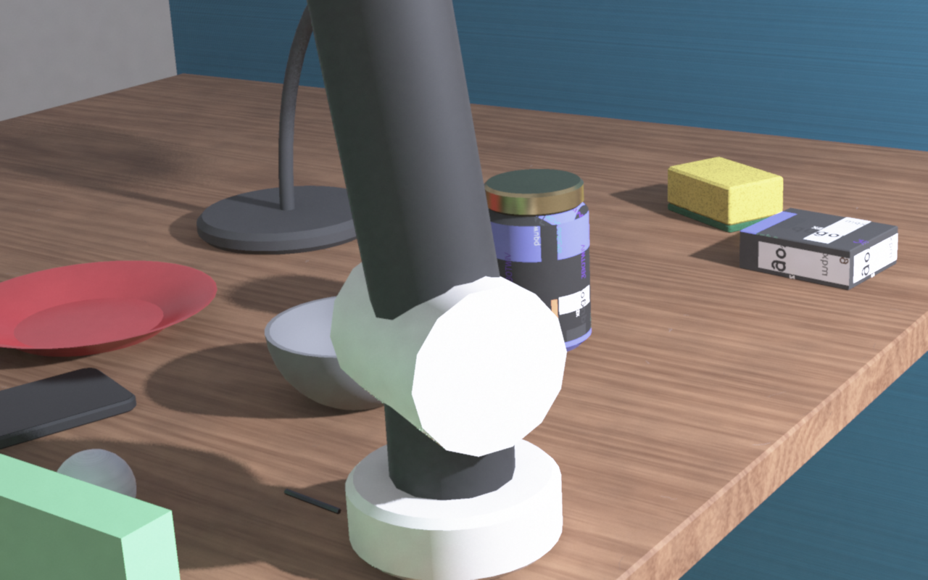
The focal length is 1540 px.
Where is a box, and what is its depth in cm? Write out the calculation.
Pixel: (818, 248)
Edge pixels: (739, 235), (895, 262)
Apparent span = √((895 - 739)² + (262 - 235)²) = 158 px
Actual span ≈ 11.5 cm
Depth = focal length × actual span / apparent span = 1540 × 11.5 / 158 = 112.1 cm
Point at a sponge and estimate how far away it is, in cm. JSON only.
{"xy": [723, 193], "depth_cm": 122.9}
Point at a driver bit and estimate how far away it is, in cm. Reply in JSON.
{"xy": [312, 501], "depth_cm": 81.7}
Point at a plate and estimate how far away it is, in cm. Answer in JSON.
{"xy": [98, 305], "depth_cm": 113.0}
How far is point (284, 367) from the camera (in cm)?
91.6
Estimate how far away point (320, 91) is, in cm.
184.3
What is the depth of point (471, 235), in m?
0.70
